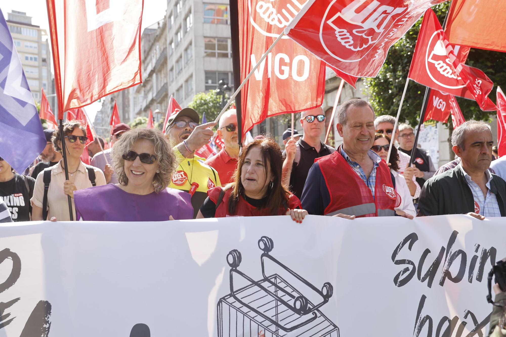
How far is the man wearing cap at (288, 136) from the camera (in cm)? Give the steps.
Edges: (282, 141), (302, 134)
Real size ≈ 26.1 cm
Size in pixels = √((302 - 282)² + (141 - 134)²) = 21 px
Focal length ≈ 490 px
Distance from the camera = focal length · real size / size in pixels = 490 · 26.1 / 21 = 609.0 cm
